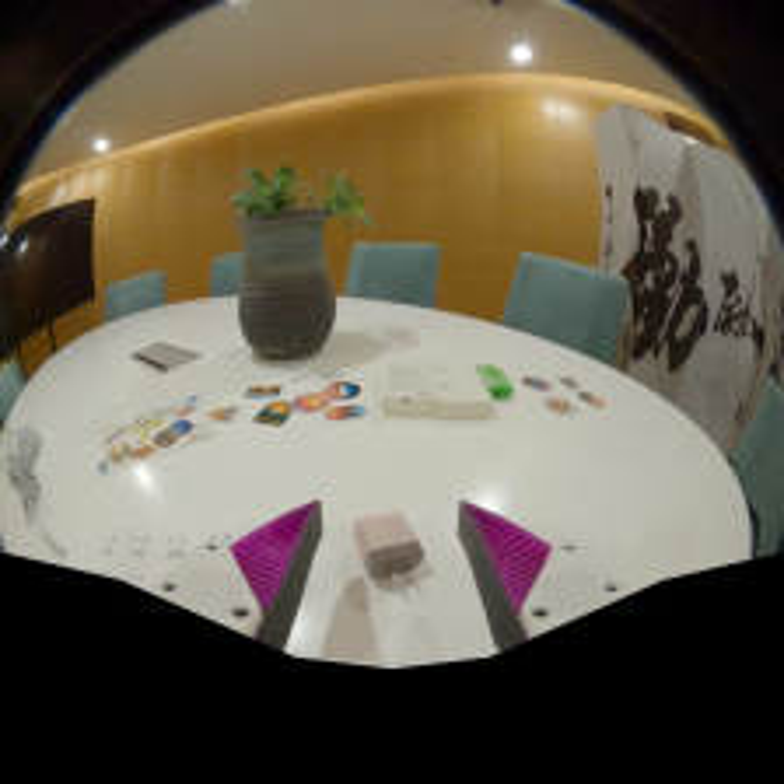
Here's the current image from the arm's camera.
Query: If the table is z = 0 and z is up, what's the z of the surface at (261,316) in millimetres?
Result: Relative to the table, the height of the surface at (261,316) is 99 mm.
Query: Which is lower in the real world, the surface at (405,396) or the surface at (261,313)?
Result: Of the surface at (405,396) and the surface at (261,313), the surface at (405,396) is lower.
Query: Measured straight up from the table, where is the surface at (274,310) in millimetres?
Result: Measured up from the table, the surface at (274,310) is at 109 mm.
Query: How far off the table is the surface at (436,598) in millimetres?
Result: Relative to the table, the height of the surface at (436,598) is 0 mm.
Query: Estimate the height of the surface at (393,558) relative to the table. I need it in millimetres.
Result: The surface at (393,558) is 30 mm above the table.
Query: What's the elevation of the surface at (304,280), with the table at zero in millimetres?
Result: Relative to the table, the height of the surface at (304,280) is 155 mm.
